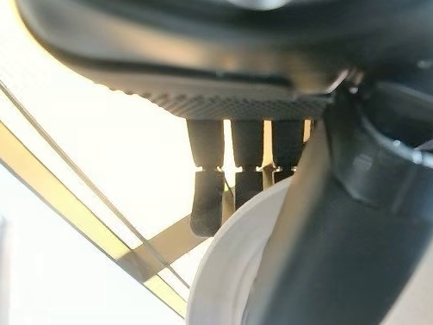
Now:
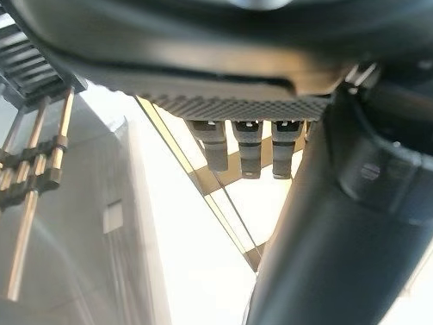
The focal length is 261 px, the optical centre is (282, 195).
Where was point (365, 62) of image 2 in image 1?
on the gripper
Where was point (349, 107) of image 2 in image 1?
on the gripper
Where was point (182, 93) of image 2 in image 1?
on the gripper
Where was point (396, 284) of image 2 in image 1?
on the gripper
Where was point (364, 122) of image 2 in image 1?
on the gripper
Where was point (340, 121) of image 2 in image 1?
on the gripper
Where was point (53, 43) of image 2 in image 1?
on the gripper
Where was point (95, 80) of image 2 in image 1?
on the gripper
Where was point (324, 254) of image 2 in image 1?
on the gripper
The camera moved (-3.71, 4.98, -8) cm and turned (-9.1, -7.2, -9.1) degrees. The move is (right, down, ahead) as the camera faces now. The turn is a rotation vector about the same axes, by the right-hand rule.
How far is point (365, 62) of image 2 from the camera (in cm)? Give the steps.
In image 1: it moves with the camera, so can't triangulate
Estimated depth ≈ 5.0 cm
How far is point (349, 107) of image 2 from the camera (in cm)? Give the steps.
In image 1: it moves with the camera, so can't triangulate
Estimated depth ≈ 5.5 cm
